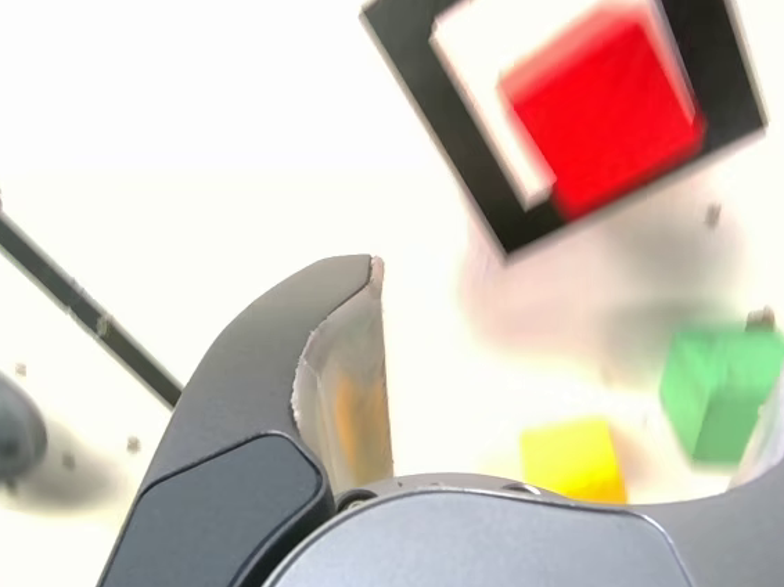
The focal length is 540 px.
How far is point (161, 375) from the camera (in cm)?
27.2
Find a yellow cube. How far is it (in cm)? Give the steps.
Location: (572, 456)
Opposite edges: (522, 471), (619, 458)
Size in pixels = sqrt((619 - 522)**2 + (471 - 458)**2) = 98 px
Real size ~ 4.3 cm
Depth = focal length * real size / size in pixels = 540 * 4.3 / 98 = 23.7 cm
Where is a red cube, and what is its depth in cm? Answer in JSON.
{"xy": [607, 107], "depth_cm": 14.5}
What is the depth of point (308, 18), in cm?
17.8
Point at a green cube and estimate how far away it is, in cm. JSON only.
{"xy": [718, 391], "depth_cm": 19.1}
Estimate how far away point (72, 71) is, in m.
0.20
